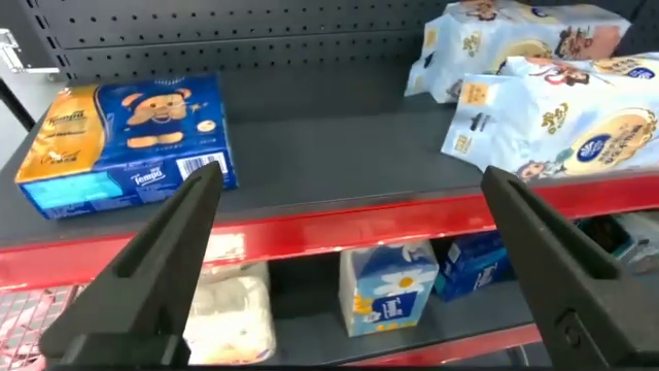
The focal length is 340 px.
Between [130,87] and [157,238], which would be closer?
[157,238]

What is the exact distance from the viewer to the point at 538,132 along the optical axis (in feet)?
0.936

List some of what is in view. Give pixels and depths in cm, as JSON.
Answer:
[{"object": "packs", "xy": [557, 113], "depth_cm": 27.4}]

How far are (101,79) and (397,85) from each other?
420 millimetres

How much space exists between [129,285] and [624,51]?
2.759 ft

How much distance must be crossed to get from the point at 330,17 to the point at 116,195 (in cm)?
36.5

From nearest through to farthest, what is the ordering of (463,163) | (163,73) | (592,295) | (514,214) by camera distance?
(592,295), (514,214), (463,163), (163,73)

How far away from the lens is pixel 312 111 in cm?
42.1

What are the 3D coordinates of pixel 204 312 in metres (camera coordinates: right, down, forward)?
(-0.184, 0.178, 0.502)

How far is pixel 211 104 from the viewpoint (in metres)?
0.324

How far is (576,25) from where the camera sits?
1.265 feet

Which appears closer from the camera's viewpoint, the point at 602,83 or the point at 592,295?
the point at 592,295

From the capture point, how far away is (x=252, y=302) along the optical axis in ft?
1.686

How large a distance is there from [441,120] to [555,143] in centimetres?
14.4

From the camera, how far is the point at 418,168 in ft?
1.146

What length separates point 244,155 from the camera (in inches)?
13.97

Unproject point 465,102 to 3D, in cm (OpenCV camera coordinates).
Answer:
(13.0, -8.5, 31.8)

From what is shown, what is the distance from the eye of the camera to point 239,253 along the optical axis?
0.296m
